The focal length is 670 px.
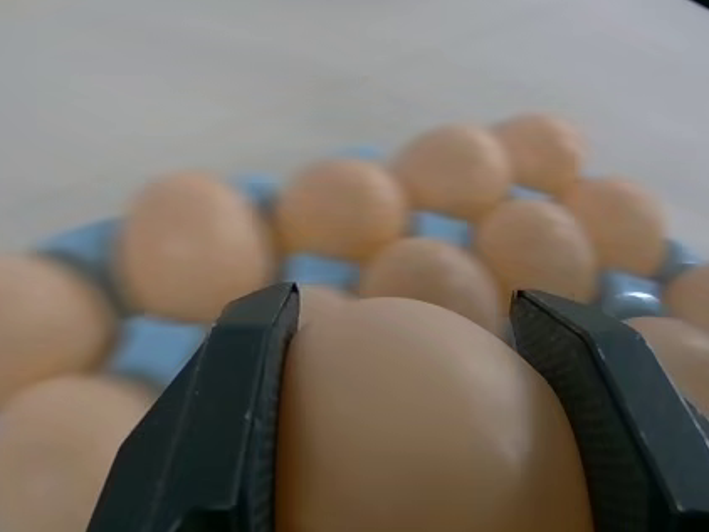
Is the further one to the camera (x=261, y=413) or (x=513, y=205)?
(x=513, y=205)

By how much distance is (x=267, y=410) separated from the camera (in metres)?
0.071

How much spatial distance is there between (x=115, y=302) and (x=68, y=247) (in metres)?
0.021

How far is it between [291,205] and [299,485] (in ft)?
0.398

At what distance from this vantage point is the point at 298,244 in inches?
7.27

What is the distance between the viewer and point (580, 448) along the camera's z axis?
0.073 meters

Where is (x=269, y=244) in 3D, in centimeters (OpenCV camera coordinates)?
(-2.3, -0.6, 18.2)

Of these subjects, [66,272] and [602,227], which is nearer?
[66,272]

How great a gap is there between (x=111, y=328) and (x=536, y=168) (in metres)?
0.157

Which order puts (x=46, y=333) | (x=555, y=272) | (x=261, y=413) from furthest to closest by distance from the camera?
(x=555, y=272), (x=46, y=333), (x=261, y=413)

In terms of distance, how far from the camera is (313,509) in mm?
71

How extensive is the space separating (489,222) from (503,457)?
14.0cm

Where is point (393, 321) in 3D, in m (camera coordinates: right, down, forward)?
(0.005, 0.007, 0.081)

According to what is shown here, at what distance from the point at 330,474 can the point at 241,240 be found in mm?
105

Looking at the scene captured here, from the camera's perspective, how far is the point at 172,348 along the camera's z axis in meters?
0.159

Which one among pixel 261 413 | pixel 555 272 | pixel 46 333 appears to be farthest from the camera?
pixel 555 272

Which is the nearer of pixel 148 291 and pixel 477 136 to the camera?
pixel 148 291

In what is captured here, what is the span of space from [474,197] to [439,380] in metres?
0.143

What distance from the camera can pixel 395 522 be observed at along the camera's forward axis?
0.067 m

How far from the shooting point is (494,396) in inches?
2.87

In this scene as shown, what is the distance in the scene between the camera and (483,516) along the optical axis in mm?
66

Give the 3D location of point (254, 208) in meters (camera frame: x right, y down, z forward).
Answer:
(-0.028, -0.016, 0.184)

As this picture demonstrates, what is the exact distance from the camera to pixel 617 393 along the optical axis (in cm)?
6.7
